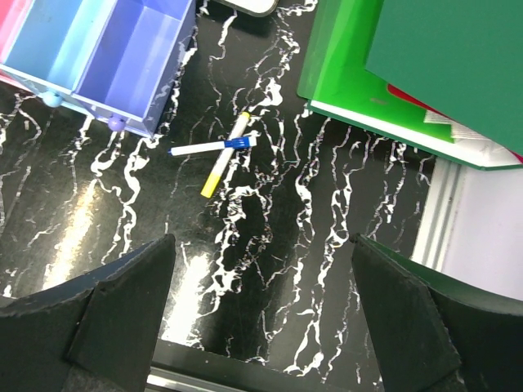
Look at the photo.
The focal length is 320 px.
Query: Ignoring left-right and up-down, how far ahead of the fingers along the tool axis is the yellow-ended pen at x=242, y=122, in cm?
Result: I'd say 27.1 centimetres.
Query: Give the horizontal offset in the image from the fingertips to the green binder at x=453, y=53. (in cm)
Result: Should be 21.5 centimetres right.
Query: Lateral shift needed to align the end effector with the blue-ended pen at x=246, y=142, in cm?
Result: It comes to 2.0 centimetres left.
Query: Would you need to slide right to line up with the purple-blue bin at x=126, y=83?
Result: Nope.
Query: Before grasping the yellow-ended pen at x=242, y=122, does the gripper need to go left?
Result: Yep.
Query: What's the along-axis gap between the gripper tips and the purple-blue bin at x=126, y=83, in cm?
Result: It's 29.5 centimetres.
